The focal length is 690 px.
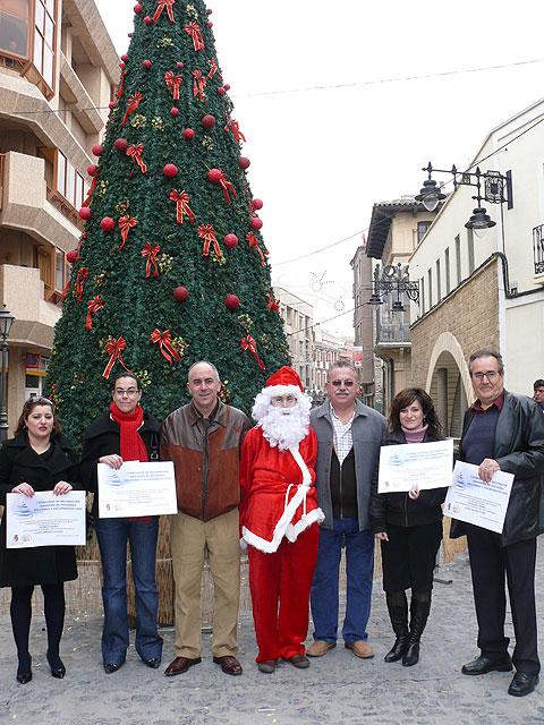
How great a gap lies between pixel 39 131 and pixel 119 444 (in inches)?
633

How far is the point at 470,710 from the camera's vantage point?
151 inches

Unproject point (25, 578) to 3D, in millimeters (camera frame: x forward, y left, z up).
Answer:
(4168, 1491, -1306)

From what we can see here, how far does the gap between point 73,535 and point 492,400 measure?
2742mm

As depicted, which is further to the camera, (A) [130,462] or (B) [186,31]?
(B) [186,31]

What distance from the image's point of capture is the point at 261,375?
6.27m

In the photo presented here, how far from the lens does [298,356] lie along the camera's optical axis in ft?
245

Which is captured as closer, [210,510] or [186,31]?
[210,510]

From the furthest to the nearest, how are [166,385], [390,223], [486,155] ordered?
[390,223], [486,155], [166,385]

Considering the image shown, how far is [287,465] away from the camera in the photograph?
454cm

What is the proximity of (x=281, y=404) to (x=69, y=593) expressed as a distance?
261 cm

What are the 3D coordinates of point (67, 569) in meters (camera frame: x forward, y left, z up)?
(4.33, 1.29, -1.30)

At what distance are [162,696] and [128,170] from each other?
4207mm

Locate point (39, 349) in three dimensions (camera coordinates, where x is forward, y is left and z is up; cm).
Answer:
(1961, 663, 37)

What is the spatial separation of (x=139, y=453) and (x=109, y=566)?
767 mm

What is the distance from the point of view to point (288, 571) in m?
4.59

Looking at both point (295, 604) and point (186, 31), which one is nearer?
point (295, 604)

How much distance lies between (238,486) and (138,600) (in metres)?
1.00

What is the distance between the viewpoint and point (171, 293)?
228 inches

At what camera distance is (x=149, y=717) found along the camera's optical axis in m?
3.79

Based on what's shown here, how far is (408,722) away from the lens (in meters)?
3.73

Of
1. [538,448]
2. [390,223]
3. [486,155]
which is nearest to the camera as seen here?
[538,448]

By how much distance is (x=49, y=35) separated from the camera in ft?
62.0
